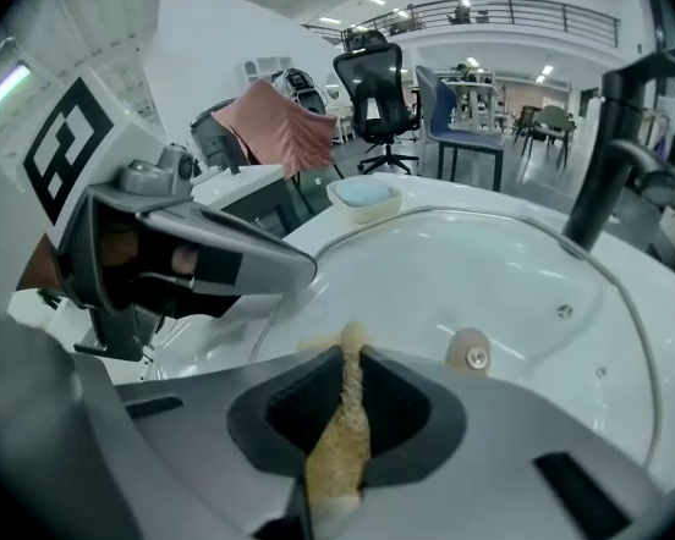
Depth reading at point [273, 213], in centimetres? Estimated at 57.8 centimetres.
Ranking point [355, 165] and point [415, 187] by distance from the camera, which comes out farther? Point [355, 165] is farther.
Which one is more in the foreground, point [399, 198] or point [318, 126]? Point [399, 198] is closer.
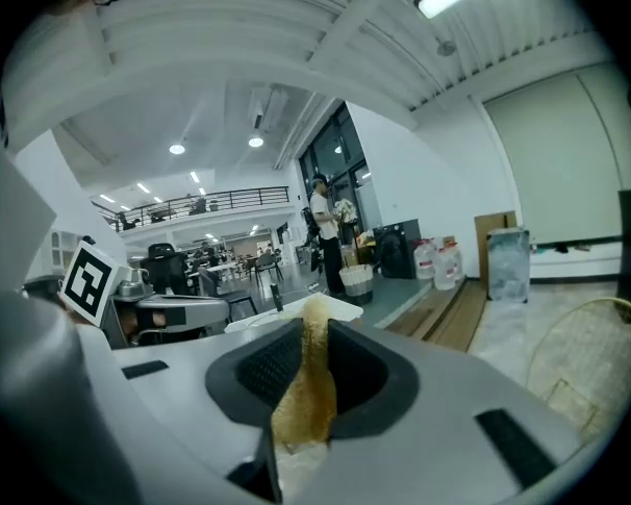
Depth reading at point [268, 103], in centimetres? Estimated at 307.1 centimetres.
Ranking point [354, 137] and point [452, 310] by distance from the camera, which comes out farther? Point [354, 137] is farther.
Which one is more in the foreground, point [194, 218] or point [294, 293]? Point [294, 293] is closer.
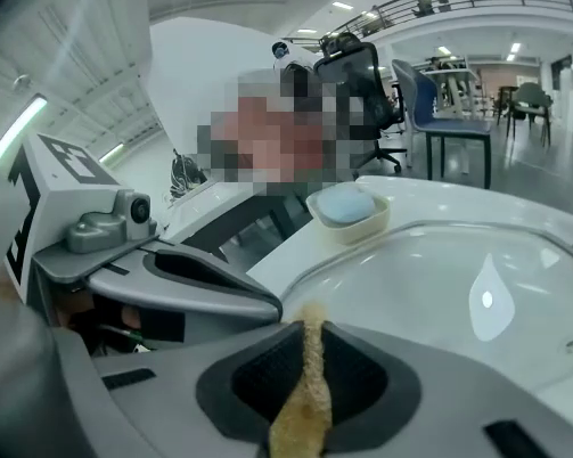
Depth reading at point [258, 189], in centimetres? Estimated at 55.6 centimetres.
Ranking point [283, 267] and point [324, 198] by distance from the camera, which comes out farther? Point [324, 198] is farther.
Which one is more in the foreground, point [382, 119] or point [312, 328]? Point [312, 328] is closer.
